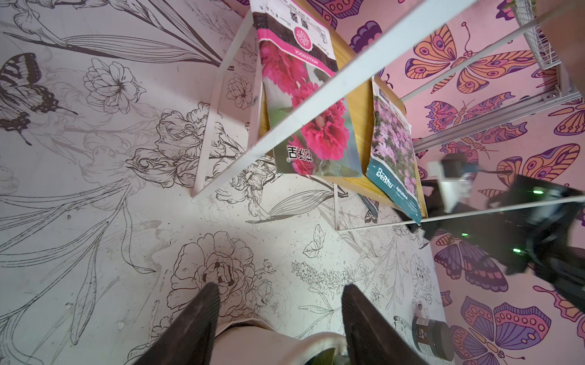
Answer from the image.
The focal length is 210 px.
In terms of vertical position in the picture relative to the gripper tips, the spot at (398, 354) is further down.
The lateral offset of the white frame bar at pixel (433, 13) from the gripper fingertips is 0.046 m right.
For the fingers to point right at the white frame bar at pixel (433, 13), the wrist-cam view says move up.
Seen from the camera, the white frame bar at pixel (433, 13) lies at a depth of 0.062 m.
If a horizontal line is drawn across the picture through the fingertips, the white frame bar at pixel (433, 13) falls above it.
